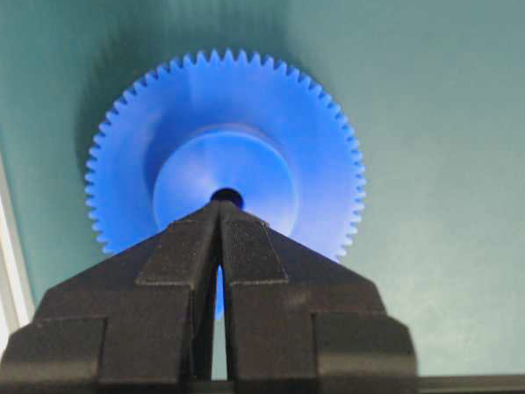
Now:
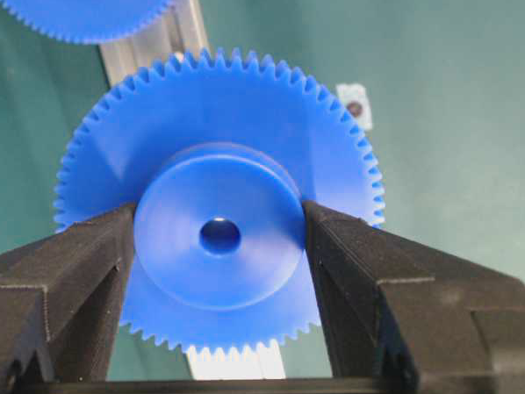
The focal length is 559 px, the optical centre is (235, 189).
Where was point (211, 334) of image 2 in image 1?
out of view
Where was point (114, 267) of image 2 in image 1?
on the gripper
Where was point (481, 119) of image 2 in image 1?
[421, 216]
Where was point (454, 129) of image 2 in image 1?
[379, 226]
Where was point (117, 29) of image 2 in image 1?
out of view
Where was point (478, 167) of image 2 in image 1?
[409, 285]
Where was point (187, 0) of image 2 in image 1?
out of view
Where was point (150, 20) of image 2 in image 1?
out of view
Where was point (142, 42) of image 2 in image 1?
out of view
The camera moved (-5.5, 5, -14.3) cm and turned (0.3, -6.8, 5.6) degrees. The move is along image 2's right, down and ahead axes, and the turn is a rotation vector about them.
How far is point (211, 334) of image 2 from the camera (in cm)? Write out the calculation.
In image 1: out of view, so can't triangulate
Depth ≈ 19.3 cm
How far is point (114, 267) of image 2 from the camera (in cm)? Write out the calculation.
In image 1: it moves with the camera, so can't triangulate
Depth ≈ 14.8 cm
